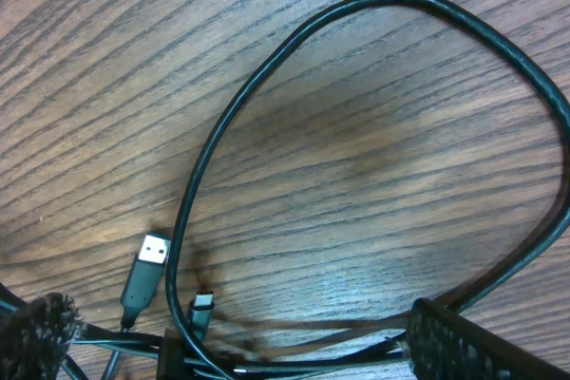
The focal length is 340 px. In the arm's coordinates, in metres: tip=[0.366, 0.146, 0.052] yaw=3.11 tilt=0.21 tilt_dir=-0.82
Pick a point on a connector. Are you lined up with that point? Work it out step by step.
Connector: pixel (201, 306)
Spot straight below the gripper: (265, 230)
Error right in the picture ≈ -0.029 m
Error up in the picture ≈ -0.038 m
Picture right, in the arm's axes = (cos(yaw), sin(yaw)) = (cos(3.11), sin(3.11)) = (-1.000, 0.032)
Picture up, in the arm's axes = (-sin(yaw), cos(yaw)) = (-0.032, -1.000)
Move = error right · picture right + error up · picture up = -0.029 · (-1.000, 0.032) + (-0.038) · (-0.032, -1.000) = (0.030, 0.037) m
Goal = tip + move = (0.366, 0.146) + (0.030, 0.037) = (0.396, 0.183) m
Length of the move = √(0.030² + 0.037²) = 0.048 m
Lined up (within 0.02 m)? 0.048 ≥ 0.02, so no
